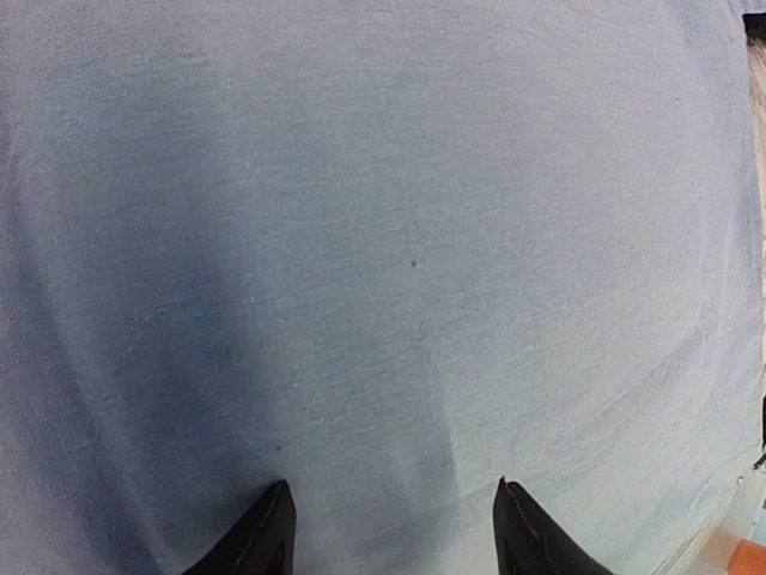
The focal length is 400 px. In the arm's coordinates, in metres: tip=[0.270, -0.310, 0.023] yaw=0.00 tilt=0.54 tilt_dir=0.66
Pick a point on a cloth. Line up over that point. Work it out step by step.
Cloth: at (381, 254)
Spot straight below the gripper: (375, 483)
Gap right in the picture ~ 0.004 m
Gap up in the picture ~ 0.063 m
Picture right, in the arm's axes = (cos(yaw), sin(yaw)) = (cos(0.00), sin(0.00)) = (1.000, 0.000)
Picture up, in the arm's axes = (-sin(yaw), cos(yaw)) = (0.000, 1.000)
Move = gap right * picture right + gap up * picture up = 0.004 * (1.000, 0.000) + 0.063 * (0.000, 1.000) = (0.004, 0.063) m
Target = tip + move = (0.270, -0.310) + (0.004, 0.063) = (0.274, -0.247) m
Length of the move = sqrt(0.004**2 + 0.063**2) = 0.063 m
Lined up before the move (within 0.02 m)? 0.063 >= 0.02, so no
